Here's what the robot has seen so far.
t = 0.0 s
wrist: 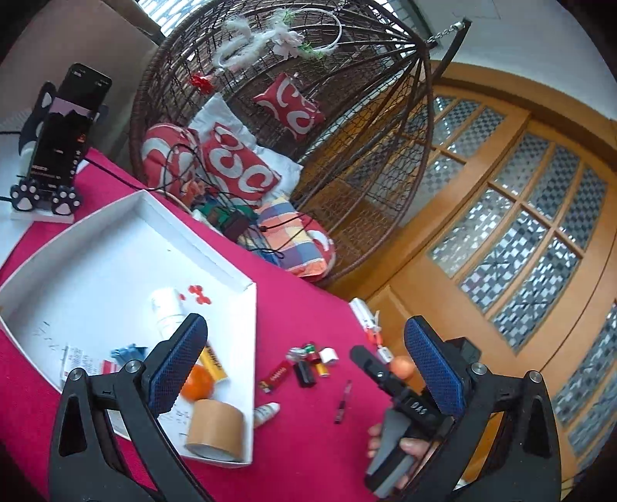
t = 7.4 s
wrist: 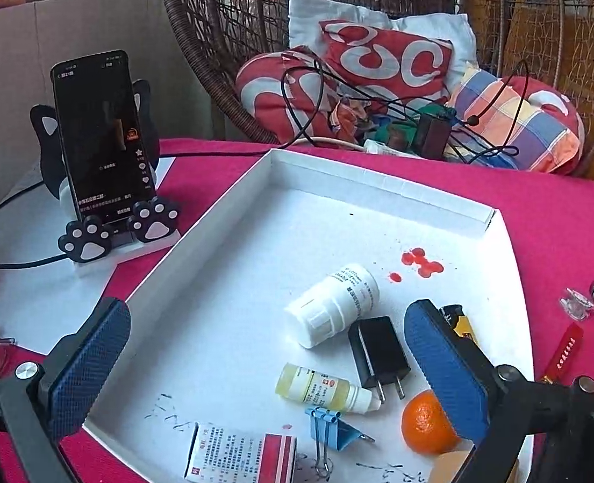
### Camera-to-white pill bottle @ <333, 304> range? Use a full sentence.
The white pill bottle @ <333, 304> is at a depth of 8.0 inches.

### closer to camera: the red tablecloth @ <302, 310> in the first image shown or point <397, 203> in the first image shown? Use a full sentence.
Between the red tablecloth @ <302, 310> in the first image shown and point <397, 203> in the first image shown, the one closer to the camera is the red tablecloth @ <302, 310> in the first image shown.

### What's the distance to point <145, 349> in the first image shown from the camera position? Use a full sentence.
Looking through the camera, point <145, 349> in the first image shown is about 7.4 inches away.

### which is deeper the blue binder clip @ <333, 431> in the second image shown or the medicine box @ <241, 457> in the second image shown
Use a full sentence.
Of the two, the blue binder clip @ <333, 431> in the second image shown and the medicine box @ <241, 457> in the second image shown, the farther is the blue binder clip.

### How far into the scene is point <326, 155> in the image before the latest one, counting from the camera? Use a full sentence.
Relative to the camera, point <326, 155> in the image before the latest one sits at a depth of 45.9 inches.

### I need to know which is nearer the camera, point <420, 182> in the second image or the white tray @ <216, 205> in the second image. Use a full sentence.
Of point <420, 182> in the second image and the white tray @ <216, 205> in the second image, the lower depth value goes to the white tray @ <216, 205> in the second image.

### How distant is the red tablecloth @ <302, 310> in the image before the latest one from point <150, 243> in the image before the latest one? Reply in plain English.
Straight-line distance, point <150, 243> in the image before the latest one to the red tablecloth @ <302, 310> in the image before the latest one: 15.4 inches.

